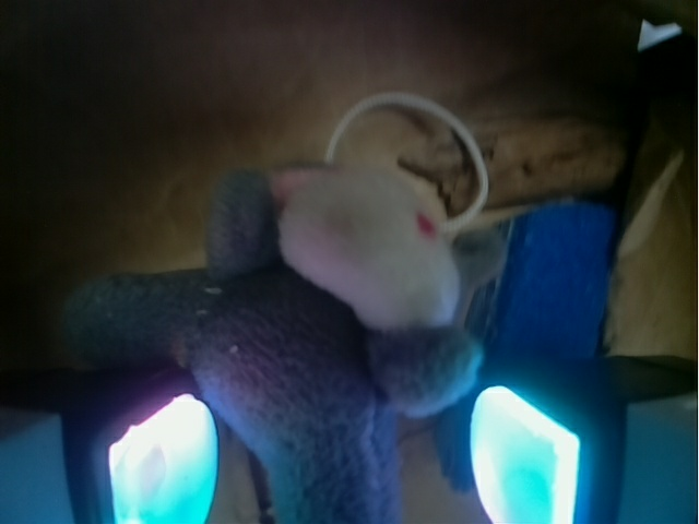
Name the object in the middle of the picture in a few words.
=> A grey and white plush toy
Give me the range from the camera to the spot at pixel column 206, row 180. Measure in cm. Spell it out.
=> Eight centimetres
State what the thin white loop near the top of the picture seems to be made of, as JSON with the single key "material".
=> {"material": "cord or string"}
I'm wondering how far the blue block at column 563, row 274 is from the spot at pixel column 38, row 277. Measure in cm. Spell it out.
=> Twelve centimetres
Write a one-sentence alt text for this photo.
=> A dim view from a gripper camera shows a plush toy with a loop of cord lying among objects, with glowing cyan gripper fingers at the bottom.
